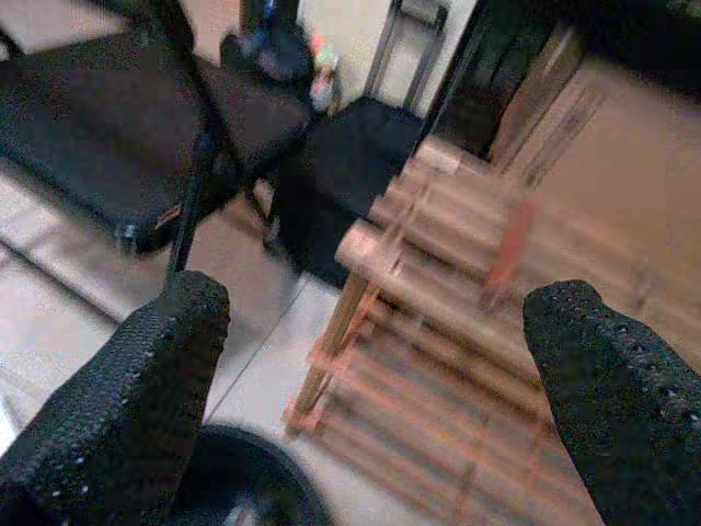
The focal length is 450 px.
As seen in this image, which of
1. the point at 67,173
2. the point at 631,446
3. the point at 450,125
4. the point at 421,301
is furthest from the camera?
the point at 450,125

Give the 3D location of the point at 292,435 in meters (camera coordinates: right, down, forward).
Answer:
(-0.093, 0.284, 0.715)

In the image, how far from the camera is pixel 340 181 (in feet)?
2.710

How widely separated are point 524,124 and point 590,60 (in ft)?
0.320

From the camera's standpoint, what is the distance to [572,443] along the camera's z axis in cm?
8.3

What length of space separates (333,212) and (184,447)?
0.745m

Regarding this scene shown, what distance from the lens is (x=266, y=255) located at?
0.960 meters

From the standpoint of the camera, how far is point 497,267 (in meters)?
0.388

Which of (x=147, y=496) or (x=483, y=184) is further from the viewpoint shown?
(x=483, y=184)

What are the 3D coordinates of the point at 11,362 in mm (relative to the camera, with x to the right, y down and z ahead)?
(-536, 161, 696)

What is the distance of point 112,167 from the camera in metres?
0.498

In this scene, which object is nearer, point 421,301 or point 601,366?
point 601,366

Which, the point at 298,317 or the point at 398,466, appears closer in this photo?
the point at 398,466

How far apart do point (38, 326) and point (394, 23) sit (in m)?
1.068

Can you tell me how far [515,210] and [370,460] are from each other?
0.451 meters

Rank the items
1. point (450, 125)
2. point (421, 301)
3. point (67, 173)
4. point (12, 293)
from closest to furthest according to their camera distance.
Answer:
point (421, 301) → point (67, 173) → point (450, 125) → point (12, 293)

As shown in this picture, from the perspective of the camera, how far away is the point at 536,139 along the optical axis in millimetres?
546

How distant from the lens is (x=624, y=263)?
19.64 inches

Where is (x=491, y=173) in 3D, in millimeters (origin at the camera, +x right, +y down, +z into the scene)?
(175, -107, 547)

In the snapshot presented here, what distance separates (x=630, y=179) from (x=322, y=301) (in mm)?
581

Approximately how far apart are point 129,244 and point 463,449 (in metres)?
0.423

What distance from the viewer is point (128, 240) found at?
0.464m

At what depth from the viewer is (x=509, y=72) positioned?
1.717 feet
